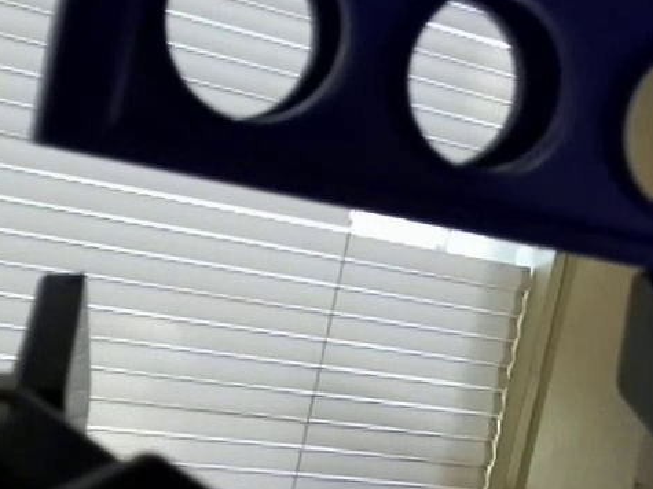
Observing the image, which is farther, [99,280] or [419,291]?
[419,291]

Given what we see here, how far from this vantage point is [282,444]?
0.780 meters

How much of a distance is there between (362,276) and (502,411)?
0.582ft

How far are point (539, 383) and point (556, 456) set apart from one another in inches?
2.57

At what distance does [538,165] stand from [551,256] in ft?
2.306

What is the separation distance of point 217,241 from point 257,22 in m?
0.160

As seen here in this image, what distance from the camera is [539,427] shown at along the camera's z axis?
0.865 m

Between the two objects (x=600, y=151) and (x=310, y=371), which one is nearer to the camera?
(x=600, y=151)

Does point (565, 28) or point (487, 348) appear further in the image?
point (487, 348)

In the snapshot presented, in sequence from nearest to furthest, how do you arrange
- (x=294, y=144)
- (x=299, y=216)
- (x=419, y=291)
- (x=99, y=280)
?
(x=294, y=144)
(x=99, y=280)
(x=299, y=216)
(x=419, y=291)

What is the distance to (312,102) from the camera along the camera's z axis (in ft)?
0.487

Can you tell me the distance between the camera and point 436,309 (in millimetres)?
830

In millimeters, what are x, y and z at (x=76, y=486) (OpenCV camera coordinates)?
(-24, 23, 94)

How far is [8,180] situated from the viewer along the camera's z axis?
0.651m

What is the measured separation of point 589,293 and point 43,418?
0.790 m

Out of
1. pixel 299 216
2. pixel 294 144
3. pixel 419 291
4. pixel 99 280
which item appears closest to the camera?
pixel 294 144

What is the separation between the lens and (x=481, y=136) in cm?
81.2

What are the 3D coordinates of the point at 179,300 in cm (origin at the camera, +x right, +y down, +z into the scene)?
(-10.6, 4.0, 72.2)

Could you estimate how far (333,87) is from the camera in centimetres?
14.9

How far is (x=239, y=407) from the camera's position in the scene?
0.758m

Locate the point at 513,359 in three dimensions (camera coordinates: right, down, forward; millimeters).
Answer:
(150, 93, 868)

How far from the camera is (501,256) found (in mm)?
853
